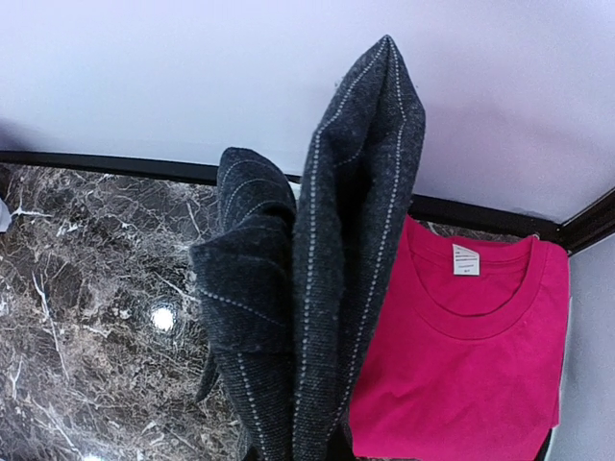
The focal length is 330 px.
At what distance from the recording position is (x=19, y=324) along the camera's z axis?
342 mm

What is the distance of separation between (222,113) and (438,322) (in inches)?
10.91

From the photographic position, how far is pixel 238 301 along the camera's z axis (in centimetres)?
6.7

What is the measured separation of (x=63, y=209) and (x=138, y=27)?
318 mm

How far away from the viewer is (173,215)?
0.365 metres

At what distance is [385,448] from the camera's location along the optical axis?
23.6cm

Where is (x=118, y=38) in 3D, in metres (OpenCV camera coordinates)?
(-0.150, -0.160, 0.213)

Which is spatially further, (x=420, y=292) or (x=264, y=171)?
(x=420, y=292)

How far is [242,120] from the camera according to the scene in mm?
301

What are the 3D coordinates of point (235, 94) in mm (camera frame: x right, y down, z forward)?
(-55, -119, 266)

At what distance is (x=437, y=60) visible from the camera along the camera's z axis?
18.5 centimetres

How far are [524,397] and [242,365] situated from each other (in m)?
0.303

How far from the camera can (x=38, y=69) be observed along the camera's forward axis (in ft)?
0.832

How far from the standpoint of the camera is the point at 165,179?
0.391 metres

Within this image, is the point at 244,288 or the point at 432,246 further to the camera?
the point at 432,246

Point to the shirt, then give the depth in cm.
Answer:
(317, 298), 6.6 cm

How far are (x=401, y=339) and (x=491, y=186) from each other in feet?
0.603

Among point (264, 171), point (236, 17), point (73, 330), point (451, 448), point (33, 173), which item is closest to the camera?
point (264, 171)
